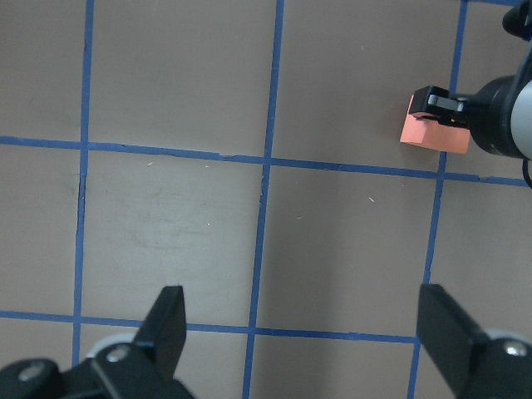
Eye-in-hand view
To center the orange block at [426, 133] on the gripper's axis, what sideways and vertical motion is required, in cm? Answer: The sideways and vertical offset from the gripper's axis to the orange block at [426, 133] is 16.4 cm to the right and 5.1 cm up.
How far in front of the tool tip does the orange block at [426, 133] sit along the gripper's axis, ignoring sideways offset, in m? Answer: Roughly 0.327 m ahead of the tips.
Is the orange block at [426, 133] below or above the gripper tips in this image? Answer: In the image, the orange block at [426, 133] is above the gripper tips.
